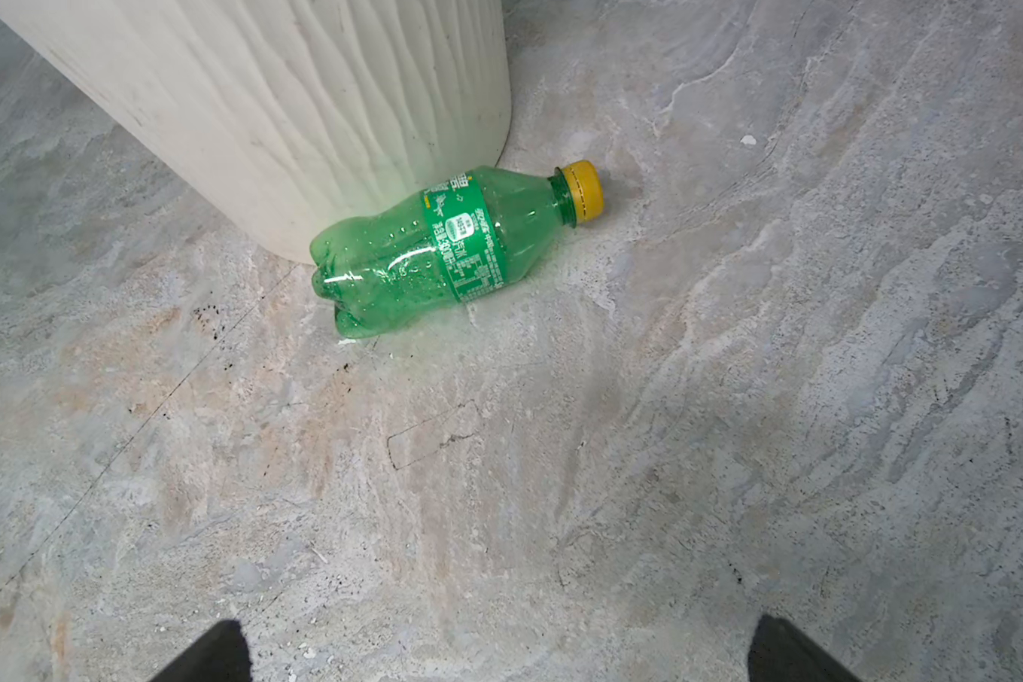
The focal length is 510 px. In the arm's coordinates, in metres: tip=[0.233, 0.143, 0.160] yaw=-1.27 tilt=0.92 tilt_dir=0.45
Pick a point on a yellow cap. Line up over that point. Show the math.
Yellow cap: at (579, 172)
Where the gripper would land: (553, 625)
Error right in the picture ≈ 0.029 m
Error up in the picture ≈ 0.204 m
Picture right, in the arm's axes = (cos(yaw), sin(yaw)) = (cos(-1.27), sin(-1.27)) = (0.296, -0.955)
Picture up, in the arm's axes = (-sin(yaw), cos(yaw)) = (0.955, 0.296)
Move = error right × picture right + error up × picture up = 0.029 × (0.296, -0.955) + 0.204 × (0.955, 0.296) = (0.203, 0.033) m
New position = tip + move = (0.233, 0.143) + (0.203, 0.033) = (0.436, 0.176) m
Length of the move = √(0.203² + 0.033²) = 0.206 m
Lined up to begin with (within 0.02 m)? 0.206 ≥ 0.02, so no
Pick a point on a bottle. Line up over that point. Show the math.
Bottle: at (458, 241)
Where the gripper would land: (553, 625)
Error right in the picture ≈ -0.034 m
Error up in the picture ≈ 0.163 m
Picture right, in the arm's axes = (cos(yaw), sin(yaw)) = (cos(-1.27), sin(-1.27)) = (0.296, -0.955)
Picture up, in the arm's axes = (-sin(yaw), cos(yaw)) = (0.955, 0.296)
Move = error right × picture right + error up × picture up = -0.034 × (0.296, -0.955) + 0.163 × (0.955, 0.296) = (0.146, 0.081) m
New position = tip + move = (0.233, 0.143) + (0.146, 0.081) = (0.379, 0.224) m
Length of the move = √(0.146² + 0.081²) = 0.167 m
Lined up to begin with (within 0.02 m)? 0.167 ≥ 0.02, so no
